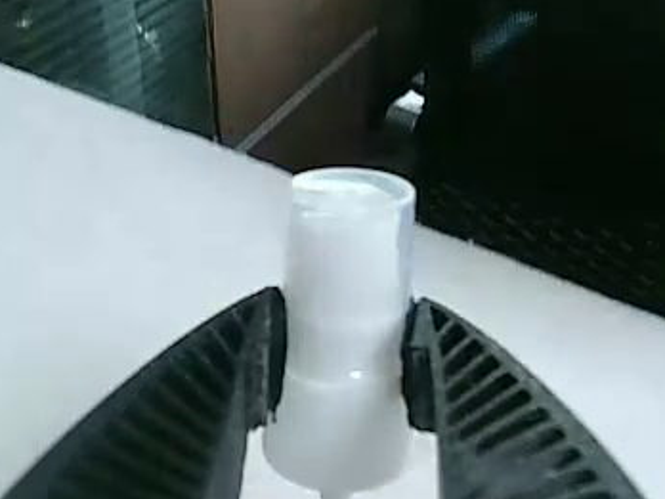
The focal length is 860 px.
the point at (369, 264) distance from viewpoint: 139 millimeters
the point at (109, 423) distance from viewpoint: 107 millimeters
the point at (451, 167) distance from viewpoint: 649 millimeters
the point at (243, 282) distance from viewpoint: 426 millimeters
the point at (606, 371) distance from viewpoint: 396 millimeters
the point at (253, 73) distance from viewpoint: 1355 millimeters
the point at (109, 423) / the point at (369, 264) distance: 50 millimeters
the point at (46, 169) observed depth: 485 millimeters
